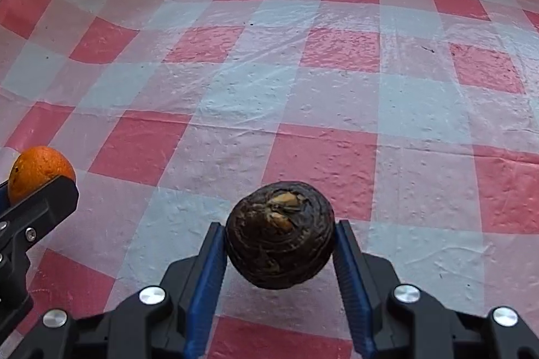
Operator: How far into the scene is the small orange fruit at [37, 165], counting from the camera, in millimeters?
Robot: Roughly 123 mm.
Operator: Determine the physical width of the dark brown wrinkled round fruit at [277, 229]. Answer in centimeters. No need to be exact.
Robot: Probably around 4 cm.
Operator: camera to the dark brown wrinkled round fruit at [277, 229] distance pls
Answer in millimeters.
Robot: 108 mm.
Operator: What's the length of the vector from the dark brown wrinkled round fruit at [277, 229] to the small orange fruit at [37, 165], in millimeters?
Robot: Roughly 112 mm.
